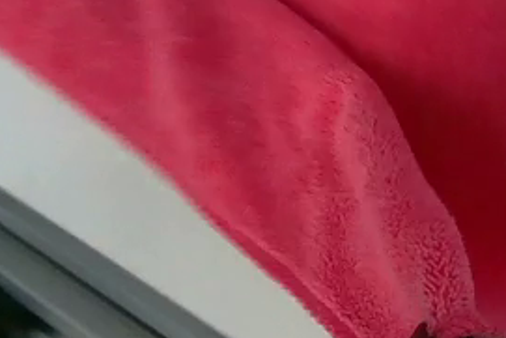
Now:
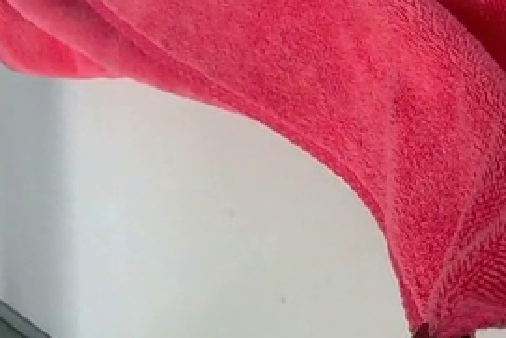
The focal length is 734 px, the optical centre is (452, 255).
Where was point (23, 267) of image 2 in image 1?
out of view
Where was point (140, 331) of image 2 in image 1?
[39, 120]
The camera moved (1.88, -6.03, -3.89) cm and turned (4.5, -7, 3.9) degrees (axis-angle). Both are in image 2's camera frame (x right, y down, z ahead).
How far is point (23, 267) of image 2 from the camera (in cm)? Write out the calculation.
Same point in image 1: out of view, so can't triangulate
Depth ≈ 43.5 cm
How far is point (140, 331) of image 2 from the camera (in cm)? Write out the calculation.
Same point in image 1: (39, 120)
Lens distortion: too large to triangulate
Depth ≈ 37.1 cm
